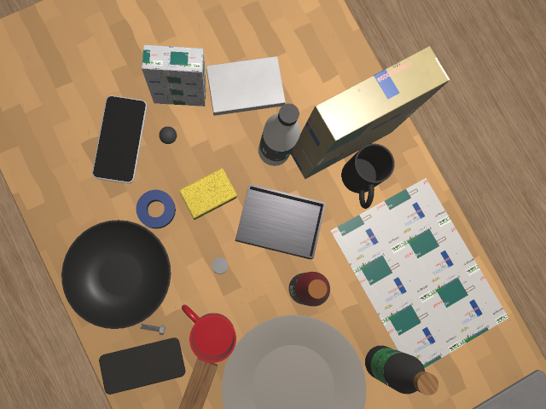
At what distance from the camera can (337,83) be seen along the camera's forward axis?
1.099 metres

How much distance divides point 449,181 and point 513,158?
0.238m

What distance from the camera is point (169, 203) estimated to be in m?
1.017

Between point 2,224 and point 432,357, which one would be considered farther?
point 2,224

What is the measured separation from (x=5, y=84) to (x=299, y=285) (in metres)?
0.655

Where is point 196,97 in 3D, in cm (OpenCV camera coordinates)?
(-13.7, -19.3, 101.9)

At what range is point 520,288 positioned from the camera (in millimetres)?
1883

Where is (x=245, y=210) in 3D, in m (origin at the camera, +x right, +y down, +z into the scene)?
(-0.051, 0.010, 1.045)

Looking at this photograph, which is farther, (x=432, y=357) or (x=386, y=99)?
(x=432, y=357)

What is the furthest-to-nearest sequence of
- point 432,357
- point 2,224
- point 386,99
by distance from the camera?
point 2,224
point 432,357
point 386,99

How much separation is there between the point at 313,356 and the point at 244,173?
0.354 m

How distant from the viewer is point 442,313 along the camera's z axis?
105.4 centimetres

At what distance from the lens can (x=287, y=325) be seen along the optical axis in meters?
1.010

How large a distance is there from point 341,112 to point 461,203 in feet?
4.059

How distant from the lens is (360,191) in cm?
104.3

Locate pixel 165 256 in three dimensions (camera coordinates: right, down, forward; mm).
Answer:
(-188, 90, 985)

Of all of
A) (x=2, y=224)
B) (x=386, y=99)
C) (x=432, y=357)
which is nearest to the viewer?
(x=386, y=99)

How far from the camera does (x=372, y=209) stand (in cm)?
107.0

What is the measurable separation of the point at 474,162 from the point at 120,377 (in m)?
1.408

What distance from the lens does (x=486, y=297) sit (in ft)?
3.497

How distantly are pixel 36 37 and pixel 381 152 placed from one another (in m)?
0.678

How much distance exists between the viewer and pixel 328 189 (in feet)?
3.503
